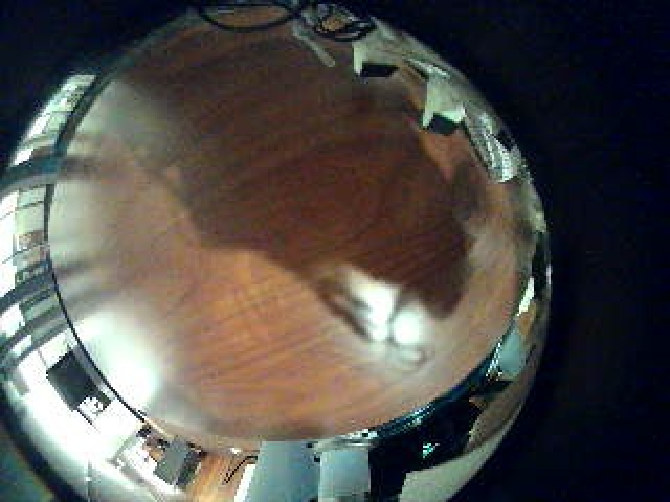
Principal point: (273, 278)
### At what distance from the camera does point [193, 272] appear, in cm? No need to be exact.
8 centimeters

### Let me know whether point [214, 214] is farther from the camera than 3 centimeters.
Yes

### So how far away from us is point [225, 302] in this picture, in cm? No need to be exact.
8 centimeters

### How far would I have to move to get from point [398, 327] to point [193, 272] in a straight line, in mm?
110 millimeters

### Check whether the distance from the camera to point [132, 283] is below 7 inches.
Yes

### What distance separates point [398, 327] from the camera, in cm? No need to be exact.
6 centimeters

